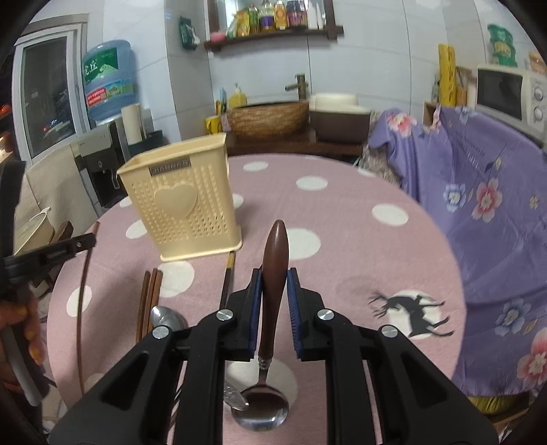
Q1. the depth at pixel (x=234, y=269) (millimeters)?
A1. 271 mm

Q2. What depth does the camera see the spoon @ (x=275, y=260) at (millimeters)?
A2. 115 mm

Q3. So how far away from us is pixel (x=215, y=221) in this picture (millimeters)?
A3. 268 mm

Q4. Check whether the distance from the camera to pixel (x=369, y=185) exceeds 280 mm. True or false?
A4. True

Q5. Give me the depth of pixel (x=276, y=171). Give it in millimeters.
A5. 528 mm

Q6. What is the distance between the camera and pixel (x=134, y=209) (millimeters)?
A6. 444 mm

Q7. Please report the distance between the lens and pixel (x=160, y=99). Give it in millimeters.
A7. 760 mm

